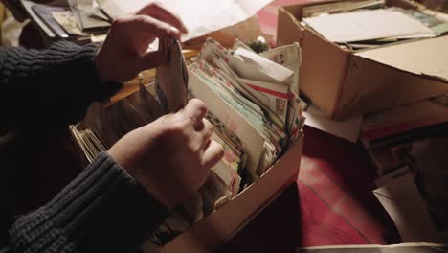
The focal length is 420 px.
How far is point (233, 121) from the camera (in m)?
0.507
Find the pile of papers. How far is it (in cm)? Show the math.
Position in the image: (231, 113)
Edges: (83, 155), (296, 94)
Size in the image = √((296 − 83)² + (155 − 94)²) = 222 px
Actual size ≈ 27.0 cm
Distance = focal length × actual size / size in the image = 420 × 27.0 / 222 = 51.1 cm
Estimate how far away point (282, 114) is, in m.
0.508
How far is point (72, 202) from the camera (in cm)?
42.3
